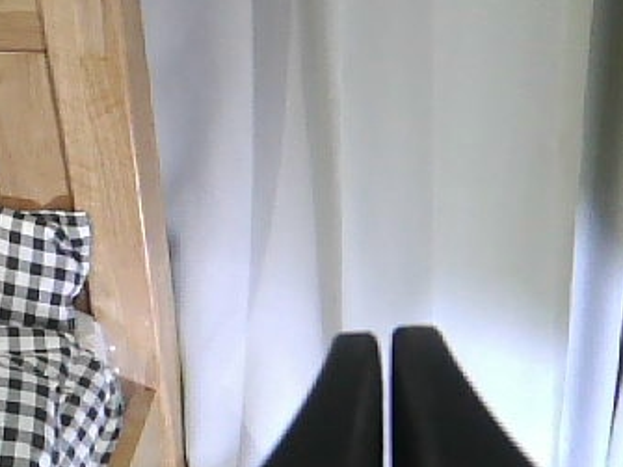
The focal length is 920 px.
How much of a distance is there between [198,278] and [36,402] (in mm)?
261

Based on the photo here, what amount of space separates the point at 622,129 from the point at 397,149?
260 mm

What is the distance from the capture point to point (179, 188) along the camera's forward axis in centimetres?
90.9

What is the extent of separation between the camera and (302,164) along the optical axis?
885 millimetres

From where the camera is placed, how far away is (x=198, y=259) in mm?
934

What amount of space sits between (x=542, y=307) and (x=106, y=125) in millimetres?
459

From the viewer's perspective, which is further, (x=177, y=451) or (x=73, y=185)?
(x=177, y=451)

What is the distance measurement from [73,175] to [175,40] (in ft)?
0.535

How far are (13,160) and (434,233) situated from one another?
39.2cm

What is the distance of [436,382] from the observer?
4.00 inches

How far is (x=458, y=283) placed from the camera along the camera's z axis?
92.3cm

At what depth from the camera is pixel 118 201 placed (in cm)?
80.9

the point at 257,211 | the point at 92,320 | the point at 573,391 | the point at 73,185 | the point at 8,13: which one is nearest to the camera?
the point at 8,13

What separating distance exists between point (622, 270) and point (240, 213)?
434mm

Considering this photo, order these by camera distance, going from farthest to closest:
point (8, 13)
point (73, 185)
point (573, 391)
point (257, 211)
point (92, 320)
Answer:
point (573, 391) → point (257, 211) → point (92, 320) → point (73, 185) → point (8, 13)

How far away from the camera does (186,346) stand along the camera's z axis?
3.157ft

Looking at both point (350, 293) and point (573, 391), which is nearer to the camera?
point (350, 293)

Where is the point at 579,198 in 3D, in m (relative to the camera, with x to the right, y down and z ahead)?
(0.258, -0.034, 0.872)

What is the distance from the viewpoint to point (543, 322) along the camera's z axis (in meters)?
0.928

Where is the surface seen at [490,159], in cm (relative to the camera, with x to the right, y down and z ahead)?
(17.0, -7.1, 86.4)

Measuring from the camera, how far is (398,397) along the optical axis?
10.2cm

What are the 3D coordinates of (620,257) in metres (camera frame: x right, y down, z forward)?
(0.345, 0.027, 1.014)

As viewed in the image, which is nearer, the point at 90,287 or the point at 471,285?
the point at 90,287
